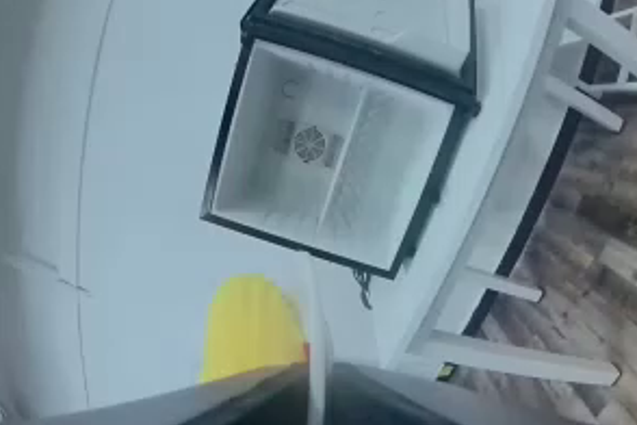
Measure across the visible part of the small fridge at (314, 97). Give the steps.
True span ≈ 46.3 cm
Opposite edges: (234, 77), (459, 133)
Span in pixels = √((459 − 234)² + (133 − 77)²) = 232 px
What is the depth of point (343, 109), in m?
0.823
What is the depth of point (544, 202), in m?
1.295
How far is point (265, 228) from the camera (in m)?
0.696
